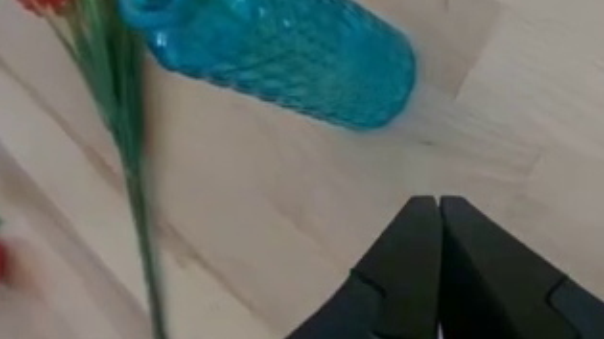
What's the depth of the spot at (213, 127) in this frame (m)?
0.358 meters
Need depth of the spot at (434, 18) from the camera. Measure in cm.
28.4 centimeters
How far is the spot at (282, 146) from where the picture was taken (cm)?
32.7 centimeters
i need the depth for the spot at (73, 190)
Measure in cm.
42.3 centimeters
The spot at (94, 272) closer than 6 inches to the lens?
no
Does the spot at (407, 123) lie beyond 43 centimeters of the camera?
no
